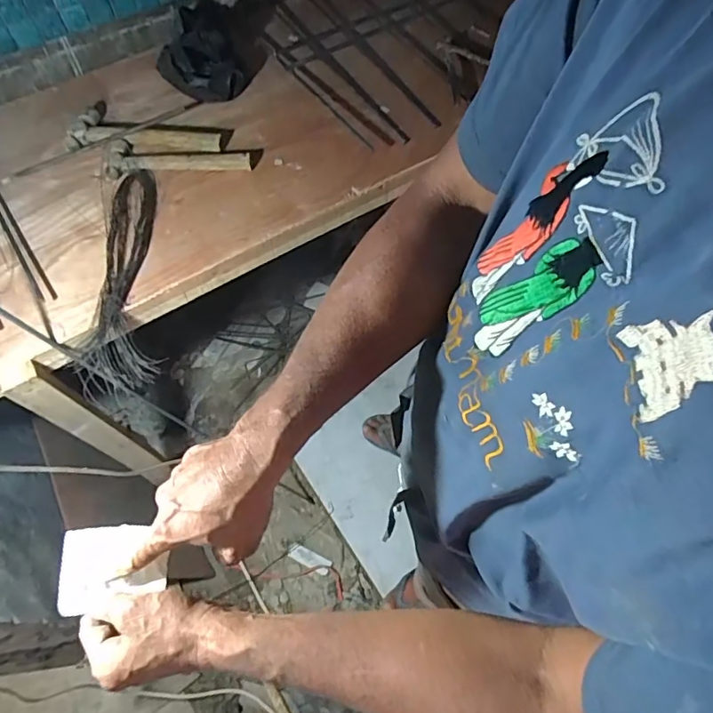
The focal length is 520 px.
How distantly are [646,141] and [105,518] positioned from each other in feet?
4.074

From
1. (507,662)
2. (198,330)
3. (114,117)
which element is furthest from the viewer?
(198,330)

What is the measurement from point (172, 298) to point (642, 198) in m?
0.835

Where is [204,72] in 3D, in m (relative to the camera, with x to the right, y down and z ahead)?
(-0.312, -0.581, 1.059)

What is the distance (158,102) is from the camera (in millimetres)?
1118

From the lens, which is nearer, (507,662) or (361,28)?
(507,662)

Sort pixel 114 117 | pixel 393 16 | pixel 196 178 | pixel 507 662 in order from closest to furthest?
pixel 507 662 < pixel 196 178 < pixel 114 117 < pixel 393 16

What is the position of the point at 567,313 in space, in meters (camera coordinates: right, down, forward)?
(0.110, -0.022, 0.270)

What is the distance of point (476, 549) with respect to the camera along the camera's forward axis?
0.456m

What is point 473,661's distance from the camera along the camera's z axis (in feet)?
1.099

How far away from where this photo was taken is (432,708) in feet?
1.072

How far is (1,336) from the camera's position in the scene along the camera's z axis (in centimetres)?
85.7

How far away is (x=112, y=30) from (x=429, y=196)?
1188mm

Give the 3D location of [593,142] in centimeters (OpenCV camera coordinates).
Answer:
(10.7, -9.7, 23.4)

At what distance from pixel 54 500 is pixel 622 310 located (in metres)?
1.202

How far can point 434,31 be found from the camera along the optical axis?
1198 mm

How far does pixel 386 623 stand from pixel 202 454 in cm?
19.1

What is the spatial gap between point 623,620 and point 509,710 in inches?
3.90

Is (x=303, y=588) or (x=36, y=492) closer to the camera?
(x=36, y=492)

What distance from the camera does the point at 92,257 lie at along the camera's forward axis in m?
0.944

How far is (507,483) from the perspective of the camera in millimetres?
339

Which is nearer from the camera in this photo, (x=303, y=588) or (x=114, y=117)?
(x=114, y=117)

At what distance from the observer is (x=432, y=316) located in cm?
41.7
